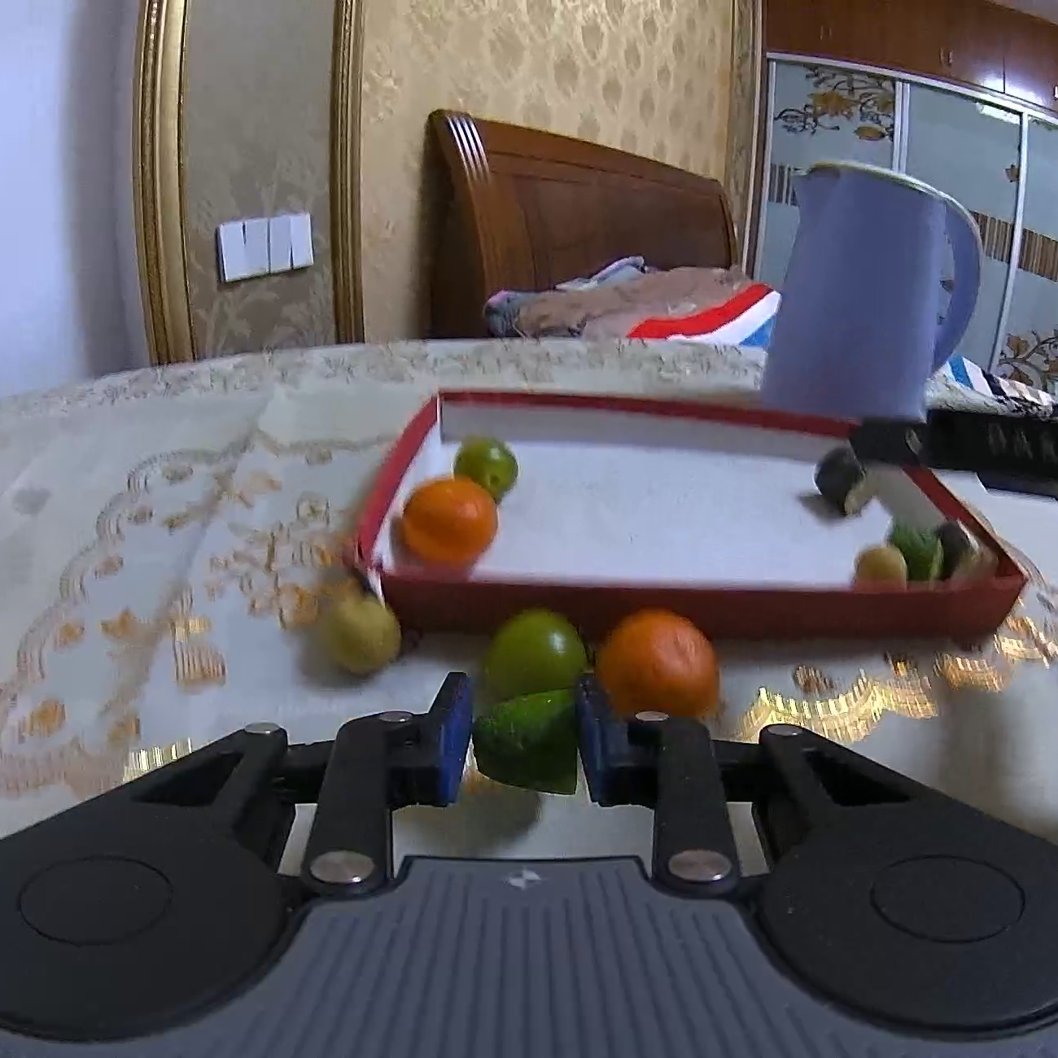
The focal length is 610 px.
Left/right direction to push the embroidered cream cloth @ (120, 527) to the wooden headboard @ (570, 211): right.
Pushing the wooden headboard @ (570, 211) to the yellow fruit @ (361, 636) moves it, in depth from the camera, closer
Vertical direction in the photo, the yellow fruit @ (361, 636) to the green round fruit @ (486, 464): up.
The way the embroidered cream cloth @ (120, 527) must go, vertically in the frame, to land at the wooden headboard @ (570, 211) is up.
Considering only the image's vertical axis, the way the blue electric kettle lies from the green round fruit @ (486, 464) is up.
